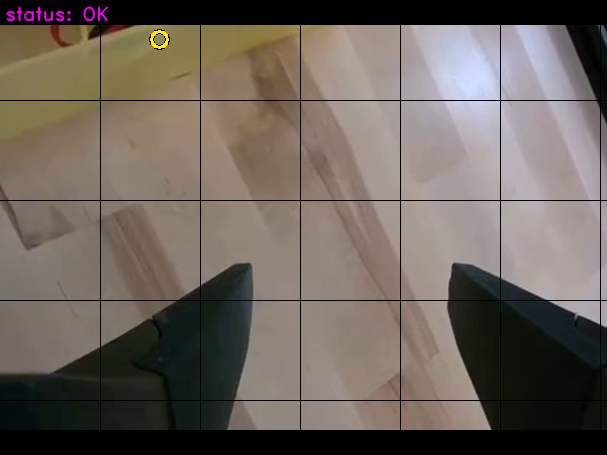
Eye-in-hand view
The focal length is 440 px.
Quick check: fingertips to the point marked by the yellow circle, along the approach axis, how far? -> approx. 4.8 cm
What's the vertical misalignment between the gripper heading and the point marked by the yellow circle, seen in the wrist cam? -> 5.9 cm up
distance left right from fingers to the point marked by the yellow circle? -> 5.9 cm left
